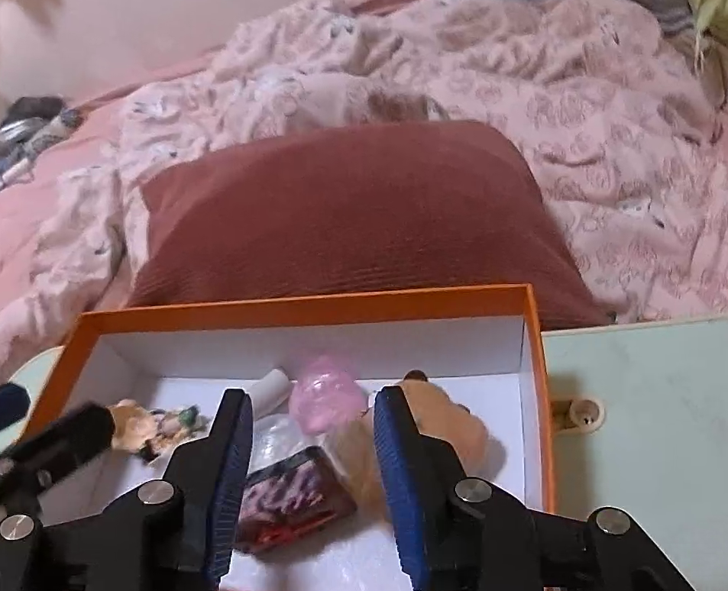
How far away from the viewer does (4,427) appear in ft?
0.513

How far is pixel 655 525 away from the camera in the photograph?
162 mm

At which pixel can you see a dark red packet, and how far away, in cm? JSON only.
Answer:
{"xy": [294, 498], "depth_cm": 17.5}

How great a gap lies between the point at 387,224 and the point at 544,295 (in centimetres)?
9.8

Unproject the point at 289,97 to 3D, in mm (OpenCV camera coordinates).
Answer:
(-71, -197, 435)

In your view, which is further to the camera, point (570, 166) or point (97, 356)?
point (570, 166)

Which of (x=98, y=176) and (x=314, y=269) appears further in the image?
(x=98, y=176)

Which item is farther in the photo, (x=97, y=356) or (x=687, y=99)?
(x=687, y=99)

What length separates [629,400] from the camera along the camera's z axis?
8.14 inches

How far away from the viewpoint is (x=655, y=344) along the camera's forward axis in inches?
8.76

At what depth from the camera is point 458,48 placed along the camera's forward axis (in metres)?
0.765

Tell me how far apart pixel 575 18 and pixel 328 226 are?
29.87 inches

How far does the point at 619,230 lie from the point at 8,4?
62.99 inches

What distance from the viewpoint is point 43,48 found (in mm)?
1038

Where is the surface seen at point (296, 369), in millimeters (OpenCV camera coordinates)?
(-36, 39, 246)

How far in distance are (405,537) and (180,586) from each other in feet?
0.135

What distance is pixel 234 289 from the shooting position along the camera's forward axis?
0.274 metres

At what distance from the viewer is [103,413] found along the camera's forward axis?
0.139m
